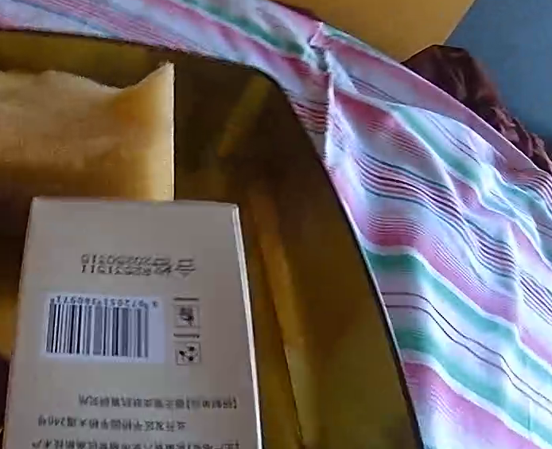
<question>Guess how far the surface at (9, 310) is from the lens. In cm, please. Just the number.</question>
<answer>13.9</answer>
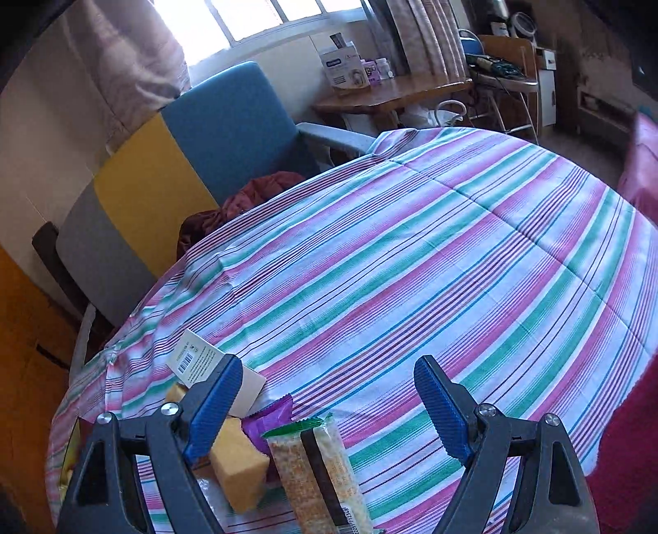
<question>Guess how far the surface at (155, 364) is from the lens. In cm, please. Just the number.</question>
<answer>29.7</answer>
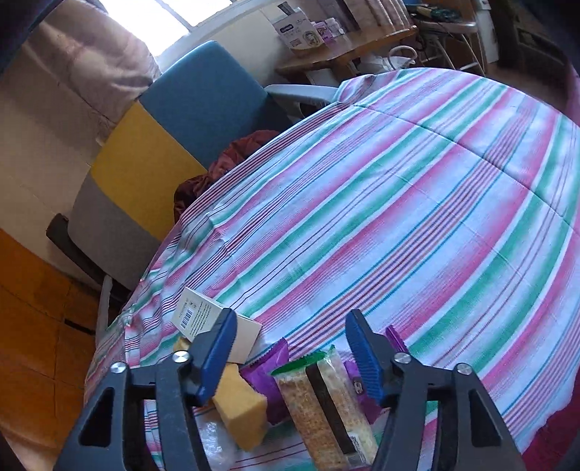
<question>Guess how far the surface at (112, 158) is from the lens. In cm, please. Just the number.</question>
<answer>66.7</answer>
